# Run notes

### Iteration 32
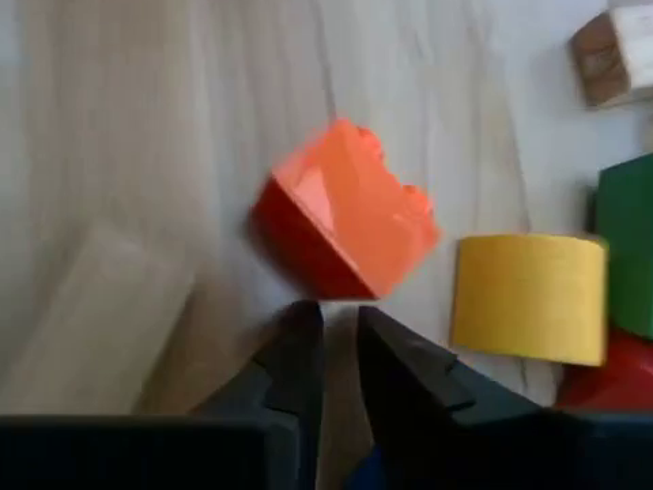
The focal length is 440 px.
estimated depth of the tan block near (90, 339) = 0.10 metres
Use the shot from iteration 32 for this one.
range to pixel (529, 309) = 0.11 metres

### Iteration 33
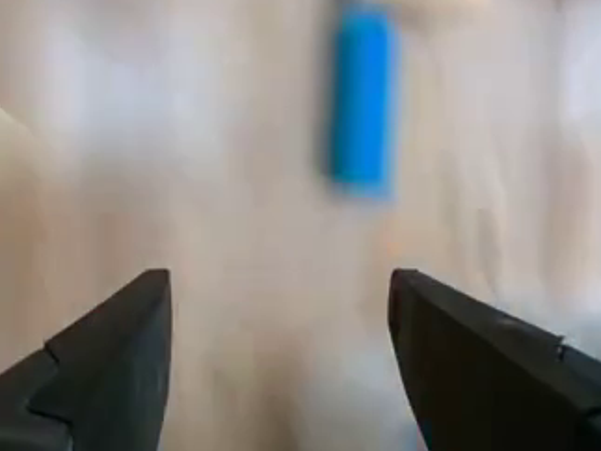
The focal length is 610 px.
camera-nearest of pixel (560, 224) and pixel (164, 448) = pixel (164, 448)
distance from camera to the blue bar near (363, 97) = 0.25 metres
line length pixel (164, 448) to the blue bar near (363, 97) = 0.17 metres

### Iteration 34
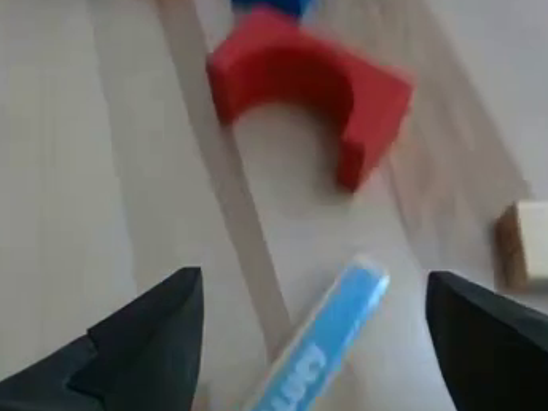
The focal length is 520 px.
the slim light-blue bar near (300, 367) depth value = 0.12 metres

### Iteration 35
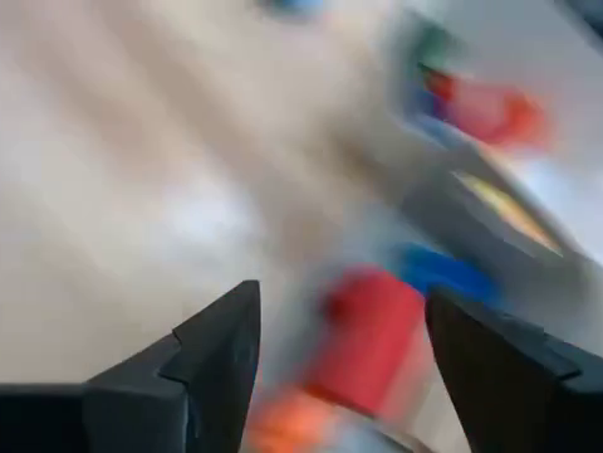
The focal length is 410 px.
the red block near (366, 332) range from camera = 0.18 metres
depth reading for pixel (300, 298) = 0.24 metres
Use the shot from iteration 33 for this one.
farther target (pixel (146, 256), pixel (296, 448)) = pixel (296, 448)
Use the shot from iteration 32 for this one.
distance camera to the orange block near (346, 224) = 0.08 metres
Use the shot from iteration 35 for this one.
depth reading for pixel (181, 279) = 0.22 metres
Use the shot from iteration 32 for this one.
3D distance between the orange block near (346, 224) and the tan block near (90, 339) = 0.07 metres
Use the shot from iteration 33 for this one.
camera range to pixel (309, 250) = 0.27 metres
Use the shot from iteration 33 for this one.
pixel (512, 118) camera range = 0.32 metres
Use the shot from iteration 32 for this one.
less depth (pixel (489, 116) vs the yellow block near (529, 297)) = the yellow block near (529, 297)
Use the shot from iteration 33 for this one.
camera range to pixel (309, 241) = 0.27 metres
